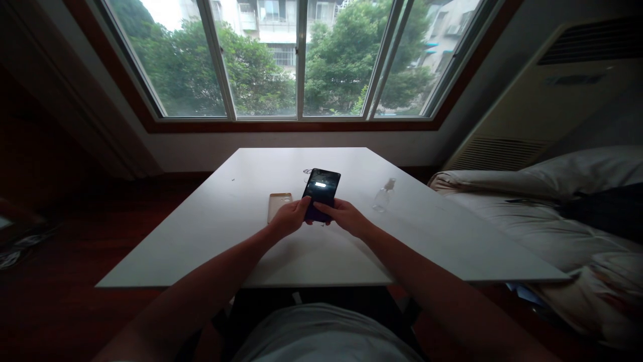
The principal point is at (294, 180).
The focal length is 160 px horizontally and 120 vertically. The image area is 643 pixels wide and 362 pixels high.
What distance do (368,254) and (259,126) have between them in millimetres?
1785

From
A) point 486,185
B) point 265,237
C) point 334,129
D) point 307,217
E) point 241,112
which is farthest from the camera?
point 241,112

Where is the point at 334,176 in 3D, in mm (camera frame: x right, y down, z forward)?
(100, -12, 387)

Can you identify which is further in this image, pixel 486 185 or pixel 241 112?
pixel 241 112

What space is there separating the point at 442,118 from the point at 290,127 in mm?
1763

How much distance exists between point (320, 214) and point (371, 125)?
190.3 centimetres

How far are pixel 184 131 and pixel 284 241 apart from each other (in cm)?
204.1

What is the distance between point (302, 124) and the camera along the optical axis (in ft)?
5.575

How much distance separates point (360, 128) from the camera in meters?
1.819

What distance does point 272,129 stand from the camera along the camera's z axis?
5.698ft

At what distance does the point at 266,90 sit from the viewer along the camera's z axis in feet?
21.610

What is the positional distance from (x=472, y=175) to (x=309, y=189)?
157.5 cm

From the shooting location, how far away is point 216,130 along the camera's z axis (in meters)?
1.756

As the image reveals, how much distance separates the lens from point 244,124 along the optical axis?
1.711 m

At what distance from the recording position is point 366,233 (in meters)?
0.311

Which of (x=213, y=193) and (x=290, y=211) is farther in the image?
(x=213, y=193)

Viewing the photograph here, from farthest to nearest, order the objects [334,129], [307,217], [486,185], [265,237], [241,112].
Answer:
1. [241,112]
2. [334,129]
3. [486,185]
4. [307,217]
5. [265,237]

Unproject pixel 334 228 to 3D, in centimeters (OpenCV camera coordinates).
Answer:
(10.5, 16.7, 40.9)

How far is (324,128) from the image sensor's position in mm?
1749

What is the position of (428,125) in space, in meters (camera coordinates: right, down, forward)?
(1.600, -0.860, 1.857)

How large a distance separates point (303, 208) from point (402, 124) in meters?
2.167

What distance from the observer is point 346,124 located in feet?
5.659
